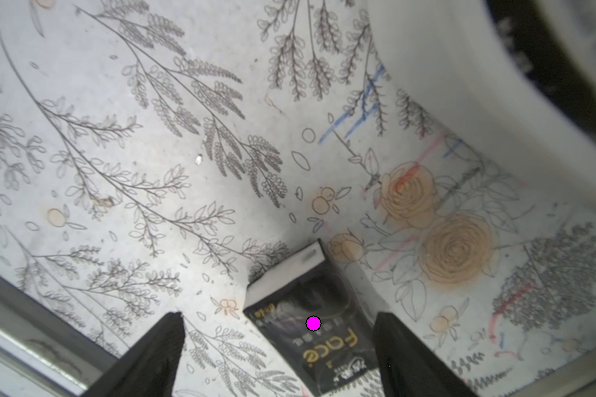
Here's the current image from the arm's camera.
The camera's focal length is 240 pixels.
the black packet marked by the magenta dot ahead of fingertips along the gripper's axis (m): 0.010
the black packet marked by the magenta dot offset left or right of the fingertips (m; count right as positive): 0.015
